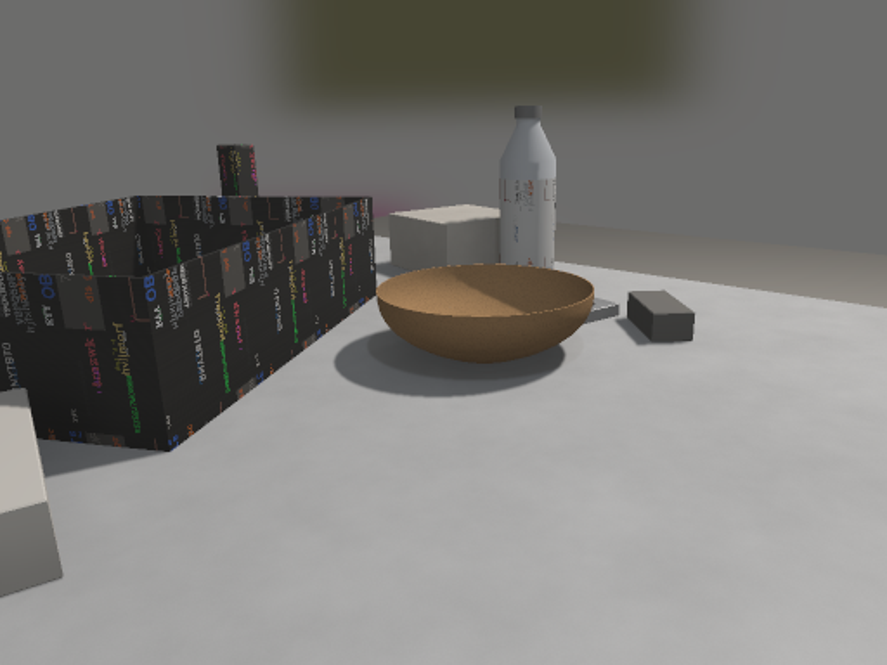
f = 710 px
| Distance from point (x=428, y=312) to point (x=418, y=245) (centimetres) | 24 |
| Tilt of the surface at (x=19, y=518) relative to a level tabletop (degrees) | 89 |
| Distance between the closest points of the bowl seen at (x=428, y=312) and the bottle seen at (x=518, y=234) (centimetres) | 15 |
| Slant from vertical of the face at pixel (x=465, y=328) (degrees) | 9 |
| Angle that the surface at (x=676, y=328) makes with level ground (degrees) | 90 |
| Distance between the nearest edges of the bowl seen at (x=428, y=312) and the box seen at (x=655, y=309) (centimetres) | 6 |
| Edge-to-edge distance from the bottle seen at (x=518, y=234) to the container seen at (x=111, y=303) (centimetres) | 15 |
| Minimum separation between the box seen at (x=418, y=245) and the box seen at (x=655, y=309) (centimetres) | 23 |
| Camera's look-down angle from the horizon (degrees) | 17 |
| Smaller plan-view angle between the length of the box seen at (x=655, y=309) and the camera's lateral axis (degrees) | 88 |
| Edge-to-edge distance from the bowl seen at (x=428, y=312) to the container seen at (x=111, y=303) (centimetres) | 6 |
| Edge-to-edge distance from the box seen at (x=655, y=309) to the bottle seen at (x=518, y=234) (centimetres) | 16 |
